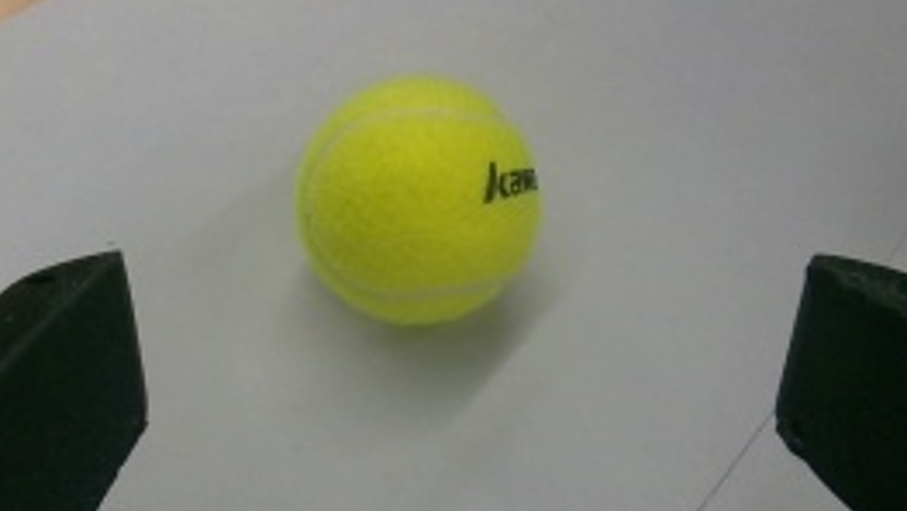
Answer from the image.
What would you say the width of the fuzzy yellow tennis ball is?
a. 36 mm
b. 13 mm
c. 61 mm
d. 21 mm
c
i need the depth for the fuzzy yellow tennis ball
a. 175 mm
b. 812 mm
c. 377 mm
a
